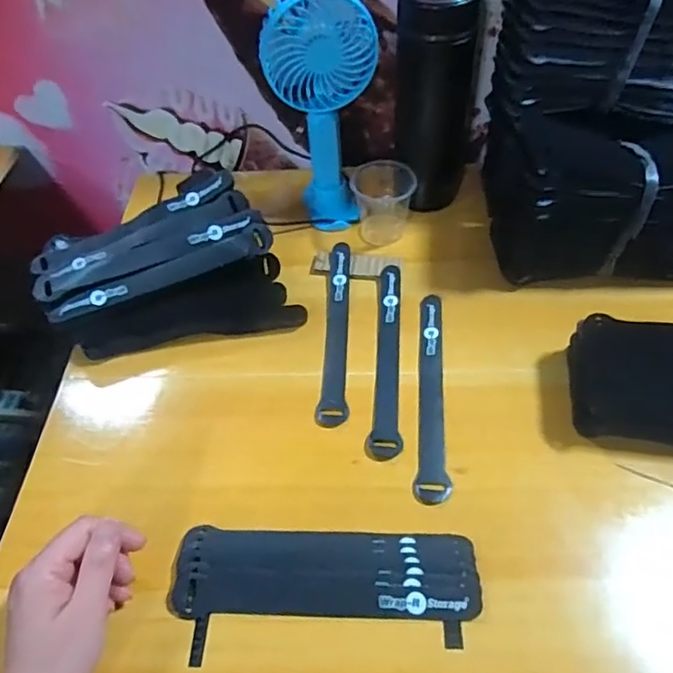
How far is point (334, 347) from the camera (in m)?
0.495
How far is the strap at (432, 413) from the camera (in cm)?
46.1
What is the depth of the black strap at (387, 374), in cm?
48.1
